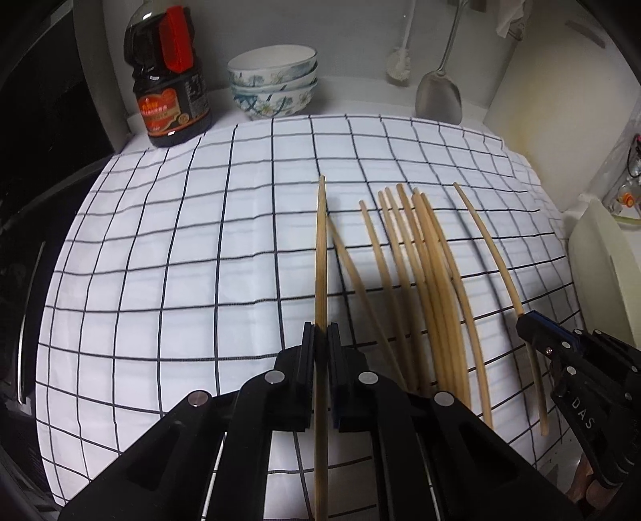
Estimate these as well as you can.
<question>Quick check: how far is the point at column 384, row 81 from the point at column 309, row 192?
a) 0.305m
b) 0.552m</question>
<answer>a</answer>
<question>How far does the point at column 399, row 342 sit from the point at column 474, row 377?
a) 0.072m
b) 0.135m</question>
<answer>a</answer>
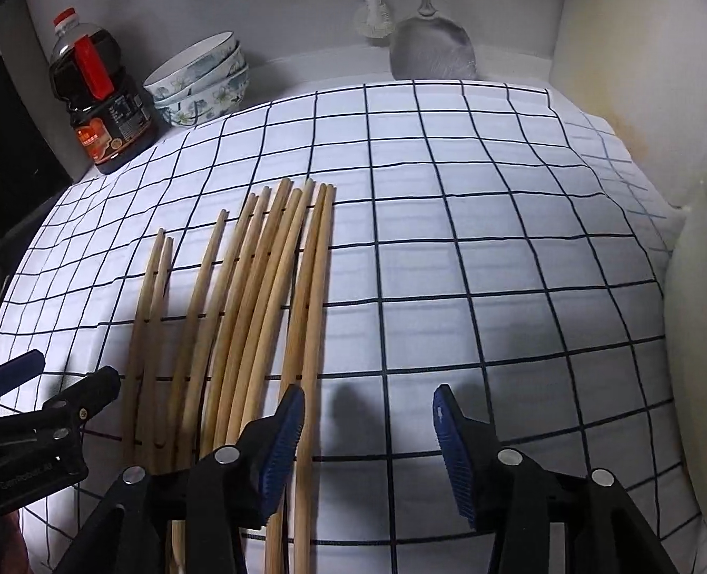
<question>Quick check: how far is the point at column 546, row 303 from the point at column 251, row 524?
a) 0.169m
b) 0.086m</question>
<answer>a</answer>
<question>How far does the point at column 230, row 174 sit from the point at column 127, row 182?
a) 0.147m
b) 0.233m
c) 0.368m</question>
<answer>a</answer>
